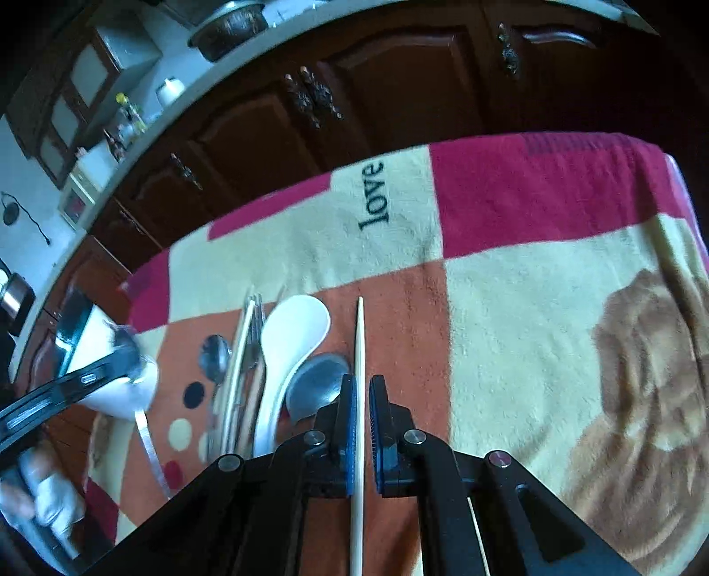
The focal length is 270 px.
If I'm looking through this camera, how far away is the spot at (217, 397) in cm?

19.9 cm

If I'm looking through this camera, how far away is the pale chopstick at (359, 344) in cm?

17.3 cm

If I'm looking through this camera, how far away is the chequered fleece blanket at (509, 288) in cm?

15.1 cm

If I'm looking through this camera, how far away is the large steel spoon at (317, 380) in cm?

16.5 cm

